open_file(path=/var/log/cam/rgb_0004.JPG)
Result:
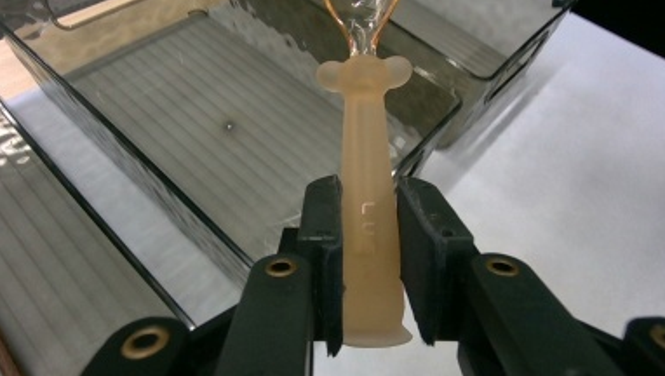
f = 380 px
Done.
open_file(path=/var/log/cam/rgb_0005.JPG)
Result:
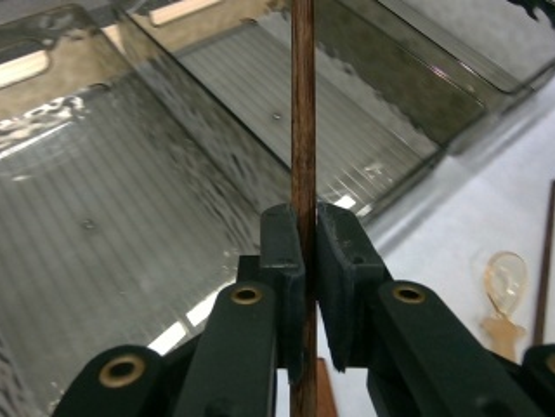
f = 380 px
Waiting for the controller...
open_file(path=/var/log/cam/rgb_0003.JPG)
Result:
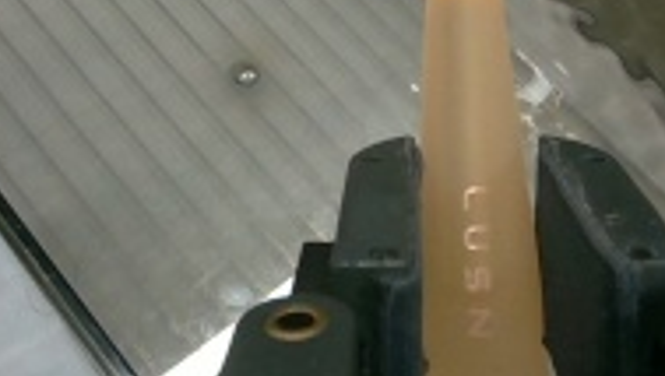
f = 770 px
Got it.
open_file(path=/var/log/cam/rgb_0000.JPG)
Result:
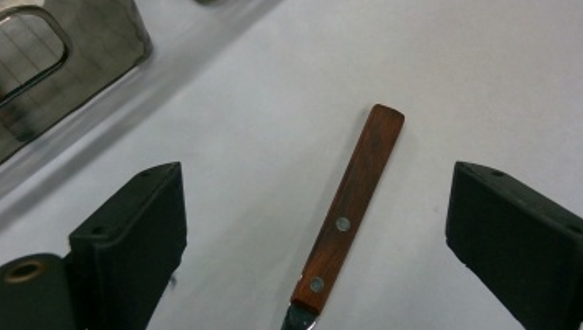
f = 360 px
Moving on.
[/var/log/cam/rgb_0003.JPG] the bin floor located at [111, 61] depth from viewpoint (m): 0.221
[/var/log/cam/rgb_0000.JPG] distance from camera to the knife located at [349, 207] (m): 0.157
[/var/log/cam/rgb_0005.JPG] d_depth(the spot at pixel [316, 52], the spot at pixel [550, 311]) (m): 0.103
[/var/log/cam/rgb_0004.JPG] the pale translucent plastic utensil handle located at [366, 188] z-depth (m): 0.086
